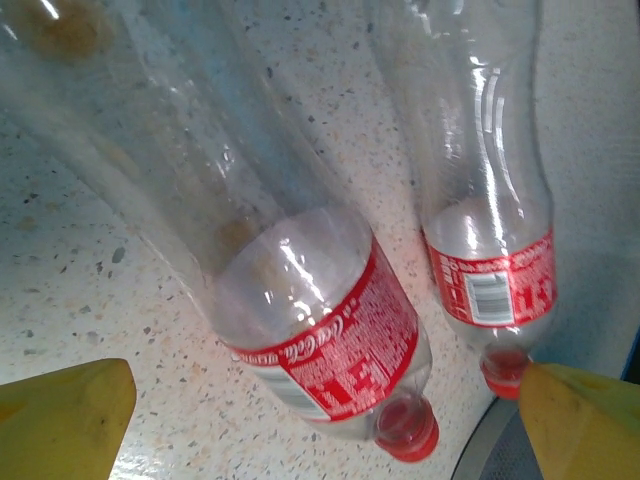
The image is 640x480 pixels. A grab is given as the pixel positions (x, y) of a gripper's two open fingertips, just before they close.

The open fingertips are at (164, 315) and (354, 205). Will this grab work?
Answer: Yes

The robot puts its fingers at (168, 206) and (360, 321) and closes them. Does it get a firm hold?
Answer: No

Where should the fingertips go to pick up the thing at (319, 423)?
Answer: [[191, 383], [388, 258]]

